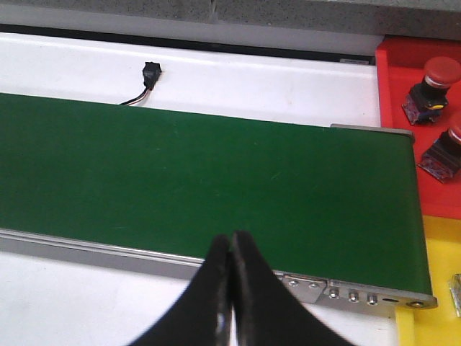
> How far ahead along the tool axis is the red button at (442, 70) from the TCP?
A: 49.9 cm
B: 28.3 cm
B
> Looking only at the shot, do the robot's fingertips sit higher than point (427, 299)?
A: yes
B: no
A
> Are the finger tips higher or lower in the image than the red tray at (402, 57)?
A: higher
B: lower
B
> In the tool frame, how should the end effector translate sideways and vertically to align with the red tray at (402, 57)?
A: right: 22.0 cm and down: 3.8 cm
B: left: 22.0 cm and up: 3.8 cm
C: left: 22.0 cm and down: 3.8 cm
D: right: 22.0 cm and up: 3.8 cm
D
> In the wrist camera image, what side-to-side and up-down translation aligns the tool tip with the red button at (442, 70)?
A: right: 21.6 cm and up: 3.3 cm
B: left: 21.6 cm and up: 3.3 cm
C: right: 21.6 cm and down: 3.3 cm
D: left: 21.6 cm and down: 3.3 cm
A
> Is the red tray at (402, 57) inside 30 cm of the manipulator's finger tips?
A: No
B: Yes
A
